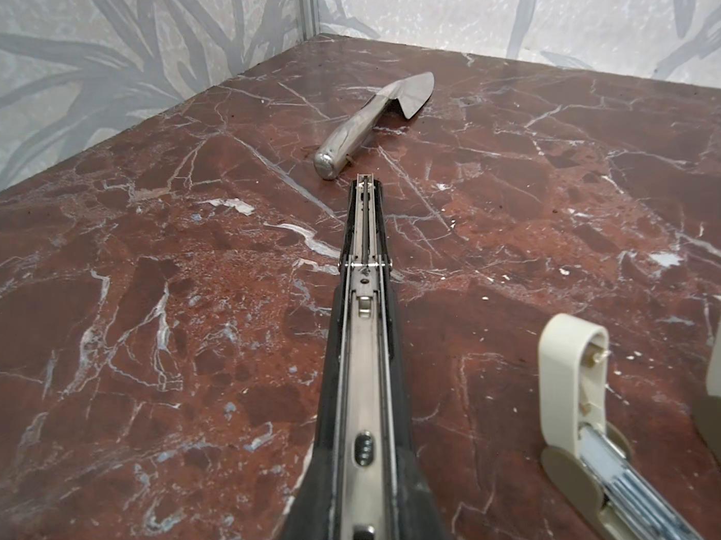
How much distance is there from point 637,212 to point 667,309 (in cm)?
10.0

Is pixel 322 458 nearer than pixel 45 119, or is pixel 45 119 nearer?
pixel 322 458

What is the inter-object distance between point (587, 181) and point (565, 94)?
0.195 m

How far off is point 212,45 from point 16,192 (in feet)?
1.156

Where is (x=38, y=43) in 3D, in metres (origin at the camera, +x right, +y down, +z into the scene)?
(-0.348, -0.230, 0.372)

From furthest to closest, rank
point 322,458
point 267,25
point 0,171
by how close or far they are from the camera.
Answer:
1. point 267,25
2. point 0,171
3. point 322,458

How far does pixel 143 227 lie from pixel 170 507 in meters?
0.213

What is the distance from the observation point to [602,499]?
0.144 metres

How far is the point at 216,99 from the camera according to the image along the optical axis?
1.534 ft

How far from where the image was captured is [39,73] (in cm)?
38.0

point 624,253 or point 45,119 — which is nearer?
point 624,253

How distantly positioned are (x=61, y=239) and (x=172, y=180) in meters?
0.101

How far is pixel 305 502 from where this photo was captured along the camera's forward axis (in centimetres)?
6.3

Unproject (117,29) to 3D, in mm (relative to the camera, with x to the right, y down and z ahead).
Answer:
(-303, -282, 430)

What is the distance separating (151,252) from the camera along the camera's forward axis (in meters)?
0.272

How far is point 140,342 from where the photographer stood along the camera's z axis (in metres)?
0.218

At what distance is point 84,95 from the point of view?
42.1cm

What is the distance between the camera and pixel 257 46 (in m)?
0.619

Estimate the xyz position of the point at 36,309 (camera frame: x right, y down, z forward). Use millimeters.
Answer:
(-222, 25, 237)

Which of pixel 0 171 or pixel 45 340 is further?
pixel 0 171

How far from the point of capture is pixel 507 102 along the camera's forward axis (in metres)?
0.439

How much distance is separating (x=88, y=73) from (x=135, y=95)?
0.058m

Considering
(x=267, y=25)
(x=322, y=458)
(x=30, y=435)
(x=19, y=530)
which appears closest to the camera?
(x=322, y=458)
